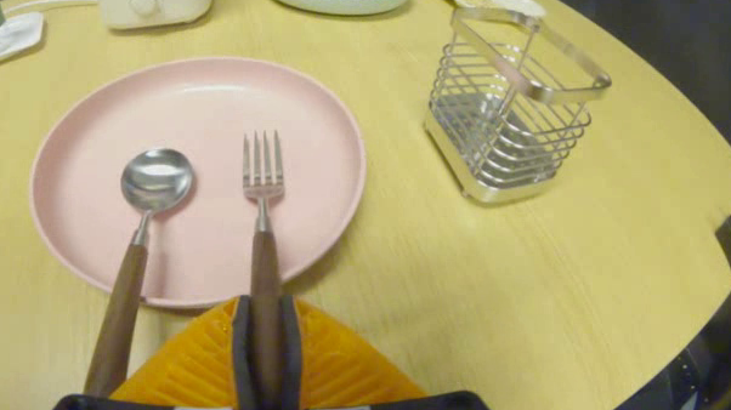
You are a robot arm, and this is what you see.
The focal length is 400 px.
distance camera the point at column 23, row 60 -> 11.7 inches.
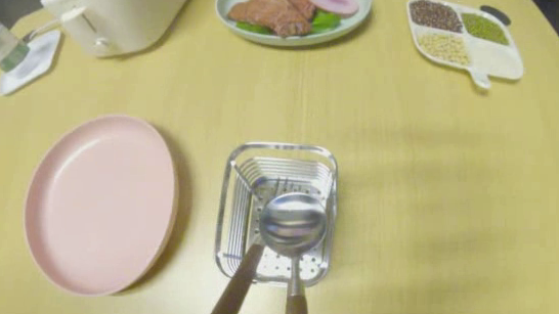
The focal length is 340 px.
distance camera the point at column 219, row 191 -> 13.0 inches.
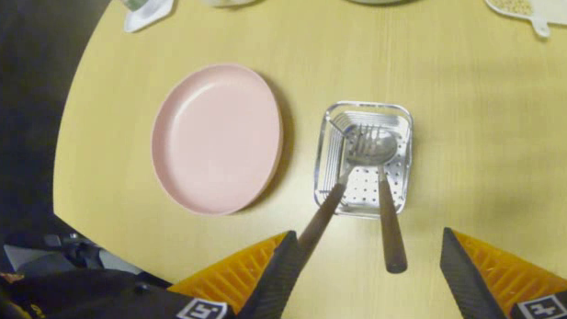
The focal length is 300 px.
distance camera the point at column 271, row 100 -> 14.2 inches.
